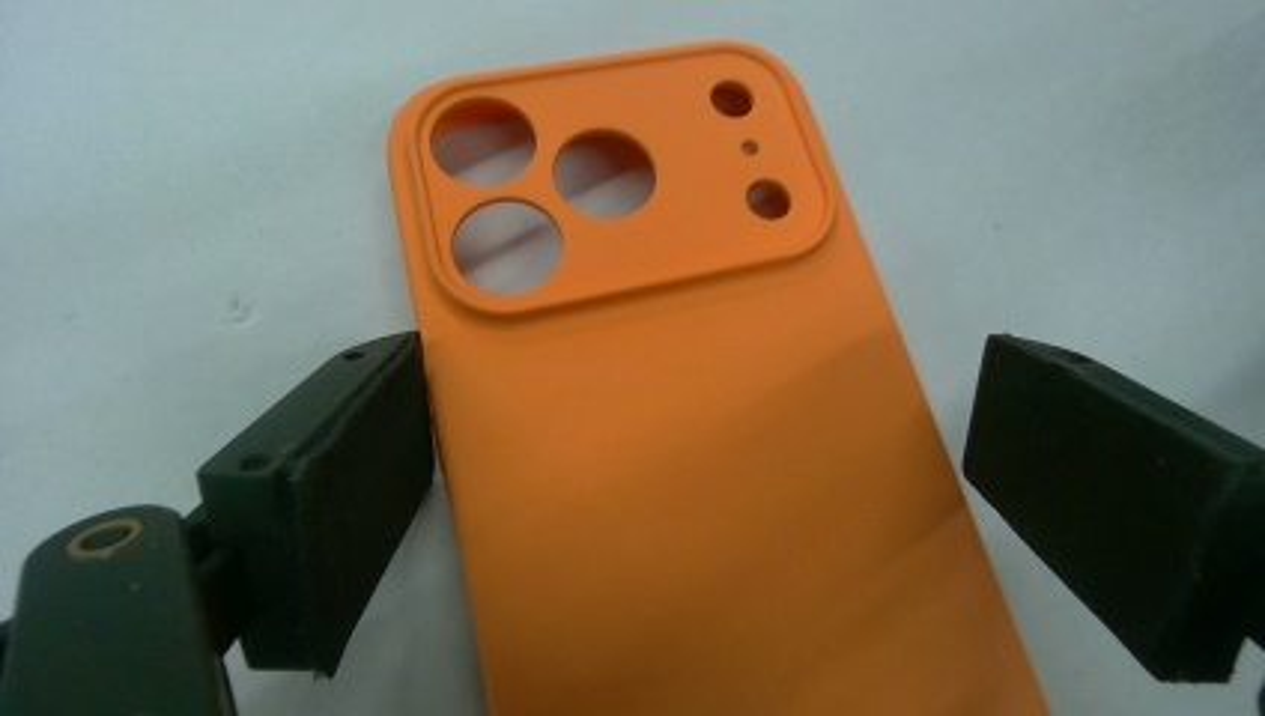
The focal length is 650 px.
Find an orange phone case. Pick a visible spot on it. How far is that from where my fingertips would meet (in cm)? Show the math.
Where the fingertips would meet: at (690, 369), depth ≈ 11.2 cm
Orange phone case: at (726, 562), depth ≈ 9.1 cm
Forward = object depth - fingertip depth = 9.1 - 11.2 = -2.1 cm
Right of the fingertips ≈ 0.3 cm
Down from the fingertips ≈ 2.7 cm
Straight-line distance = sqrt(forward^2 + right^2 + down^2) = sqrt((-2.1)^2 + 0.3^2 + 2.7^2) = 3.4 cm
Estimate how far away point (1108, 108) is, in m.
0.14
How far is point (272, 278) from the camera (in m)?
0.11
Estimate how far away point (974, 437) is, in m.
0.09
